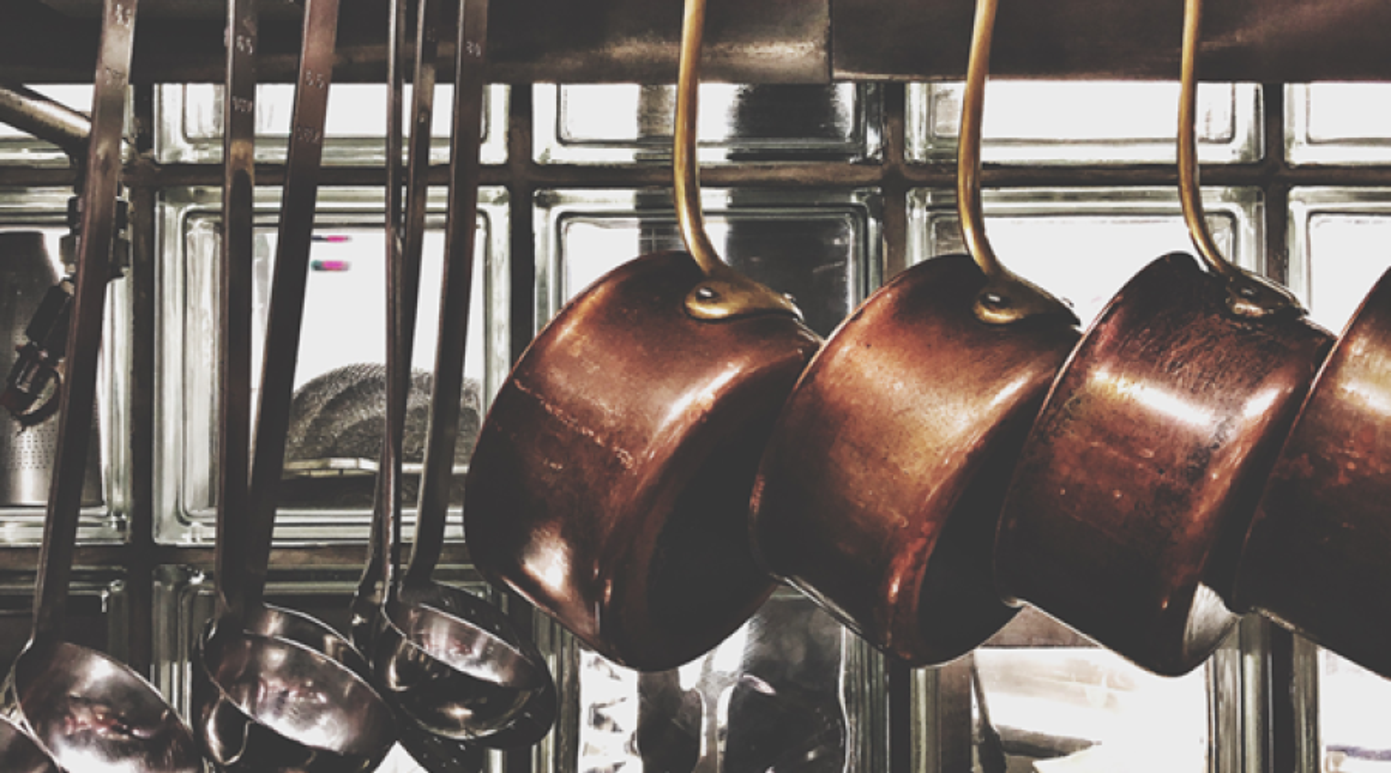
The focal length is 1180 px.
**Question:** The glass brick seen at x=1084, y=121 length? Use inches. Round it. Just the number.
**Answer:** 8

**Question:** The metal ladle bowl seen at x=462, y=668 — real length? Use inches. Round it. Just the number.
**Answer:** 3

